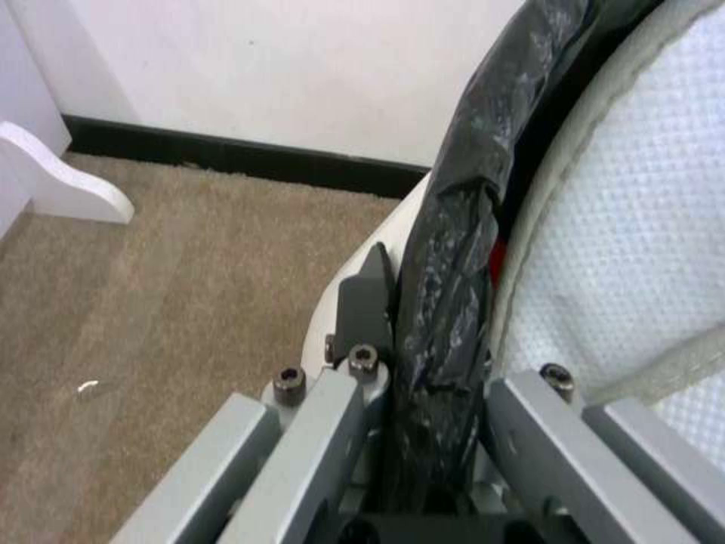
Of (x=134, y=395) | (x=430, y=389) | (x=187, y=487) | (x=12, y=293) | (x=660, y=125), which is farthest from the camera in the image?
(x=12, y=293)

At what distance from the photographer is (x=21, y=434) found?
374 mm

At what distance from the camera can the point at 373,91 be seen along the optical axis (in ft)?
1.663

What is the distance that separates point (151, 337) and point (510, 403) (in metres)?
0.460

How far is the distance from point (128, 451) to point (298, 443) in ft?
1.312

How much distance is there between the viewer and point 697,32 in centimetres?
10.3

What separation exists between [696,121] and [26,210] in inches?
27.18

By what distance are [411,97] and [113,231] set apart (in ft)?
1.442

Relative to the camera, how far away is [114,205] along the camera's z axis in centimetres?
50.3

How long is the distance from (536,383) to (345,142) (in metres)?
0.505

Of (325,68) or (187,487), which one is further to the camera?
(325,68)

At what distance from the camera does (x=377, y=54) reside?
477mm

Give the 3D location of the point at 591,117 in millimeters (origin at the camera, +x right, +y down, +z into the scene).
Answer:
(69, -35, 111)

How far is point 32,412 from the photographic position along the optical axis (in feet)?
1.264

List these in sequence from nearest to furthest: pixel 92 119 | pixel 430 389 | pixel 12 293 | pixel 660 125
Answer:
pixel 430 389, pixel 660 125, pixel 12 293, pixel 92 119

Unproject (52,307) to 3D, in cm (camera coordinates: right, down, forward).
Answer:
(-38.4, 3.2, 44.5)

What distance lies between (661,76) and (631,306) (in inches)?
2.26

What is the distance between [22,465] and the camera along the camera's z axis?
0.362 metres

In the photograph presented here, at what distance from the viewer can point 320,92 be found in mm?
513

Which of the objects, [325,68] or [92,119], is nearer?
[325,68]

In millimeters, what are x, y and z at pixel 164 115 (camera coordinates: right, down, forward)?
(-303, -177, 549)

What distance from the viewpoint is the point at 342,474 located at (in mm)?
79

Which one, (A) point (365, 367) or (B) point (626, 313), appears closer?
(A) point (365, 367)
